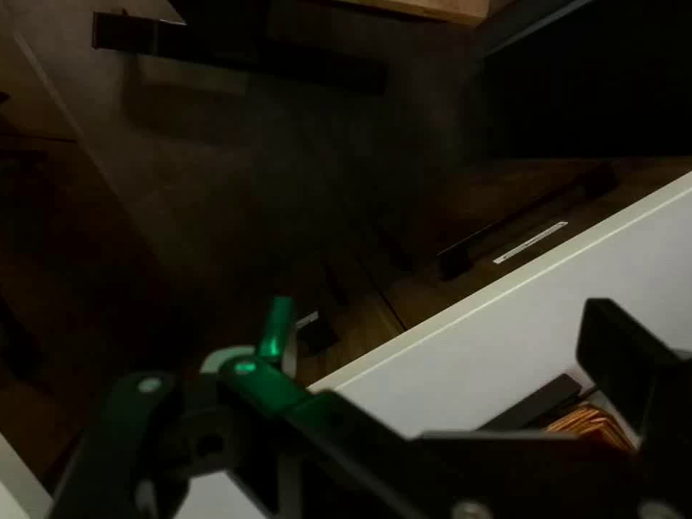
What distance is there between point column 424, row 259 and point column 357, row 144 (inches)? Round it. 26
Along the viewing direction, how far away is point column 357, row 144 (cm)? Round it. 131
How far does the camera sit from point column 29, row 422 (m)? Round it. 0.54
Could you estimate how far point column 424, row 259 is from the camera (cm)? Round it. 72
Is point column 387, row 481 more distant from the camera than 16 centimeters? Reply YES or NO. NO
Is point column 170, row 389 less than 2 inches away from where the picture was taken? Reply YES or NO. NO
